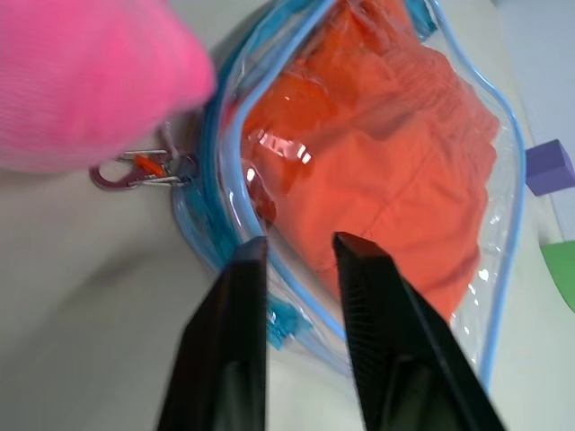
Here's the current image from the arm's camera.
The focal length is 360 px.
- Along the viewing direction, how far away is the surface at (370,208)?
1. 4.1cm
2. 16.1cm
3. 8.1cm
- 2
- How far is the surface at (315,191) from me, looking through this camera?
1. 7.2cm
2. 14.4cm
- 2
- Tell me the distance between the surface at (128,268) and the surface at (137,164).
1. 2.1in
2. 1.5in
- 2
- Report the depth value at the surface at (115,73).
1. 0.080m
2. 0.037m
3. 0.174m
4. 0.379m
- 1
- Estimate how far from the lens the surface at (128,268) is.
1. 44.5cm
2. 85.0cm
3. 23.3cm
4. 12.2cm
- 4
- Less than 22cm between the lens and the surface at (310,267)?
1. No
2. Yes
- 2
